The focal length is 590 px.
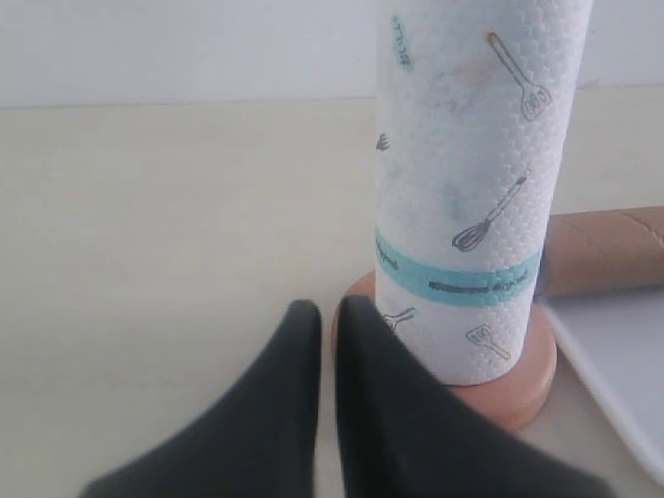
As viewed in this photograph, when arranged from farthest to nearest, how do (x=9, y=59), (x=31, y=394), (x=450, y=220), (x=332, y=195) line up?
(x=9, y=59)
(x=332, y=195)
(x=31, y=394)
(x=450, y=220)

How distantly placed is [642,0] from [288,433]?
71.9cm

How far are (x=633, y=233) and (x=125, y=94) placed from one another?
0.532m

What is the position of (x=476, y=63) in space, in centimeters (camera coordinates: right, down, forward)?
(4.5, -5.8, 18.3)

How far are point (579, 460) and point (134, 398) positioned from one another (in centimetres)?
23.7

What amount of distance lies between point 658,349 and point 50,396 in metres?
0.355

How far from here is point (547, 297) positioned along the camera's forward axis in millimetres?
400

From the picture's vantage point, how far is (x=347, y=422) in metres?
0.104

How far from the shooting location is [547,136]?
8.05 inches

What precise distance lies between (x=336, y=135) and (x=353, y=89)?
0.098 meters

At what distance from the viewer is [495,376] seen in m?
0.316

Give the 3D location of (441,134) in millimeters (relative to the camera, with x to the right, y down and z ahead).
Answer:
(38, -39, 202)

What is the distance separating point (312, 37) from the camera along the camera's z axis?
0.632 m

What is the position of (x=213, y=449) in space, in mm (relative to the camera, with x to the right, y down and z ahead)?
(-13, 22, 66)

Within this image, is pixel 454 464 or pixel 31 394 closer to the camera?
pixel 454 464

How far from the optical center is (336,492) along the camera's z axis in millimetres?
296

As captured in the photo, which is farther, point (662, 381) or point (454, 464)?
point (662, 381)

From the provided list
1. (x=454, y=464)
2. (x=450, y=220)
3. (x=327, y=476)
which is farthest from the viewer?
(x=327, y=476)

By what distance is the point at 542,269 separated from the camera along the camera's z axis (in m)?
0.361

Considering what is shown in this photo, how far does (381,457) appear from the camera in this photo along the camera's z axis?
66 mm

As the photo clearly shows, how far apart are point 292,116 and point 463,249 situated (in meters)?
0.448

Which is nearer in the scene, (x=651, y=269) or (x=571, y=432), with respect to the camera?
(x=571, y=432)

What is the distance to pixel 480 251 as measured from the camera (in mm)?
231
